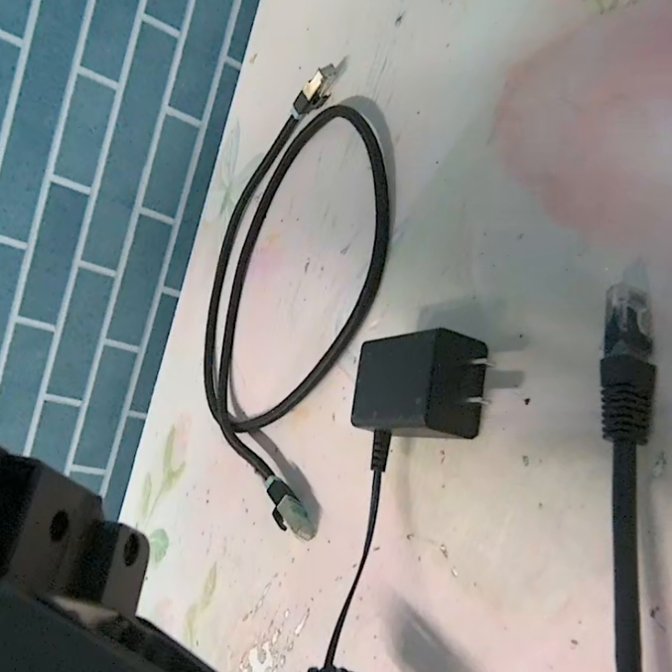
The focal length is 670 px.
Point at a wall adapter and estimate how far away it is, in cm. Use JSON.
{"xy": [418, 372], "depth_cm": 24.4}
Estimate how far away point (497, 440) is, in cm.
24.1
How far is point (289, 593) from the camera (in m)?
0.345
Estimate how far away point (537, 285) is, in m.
0.239
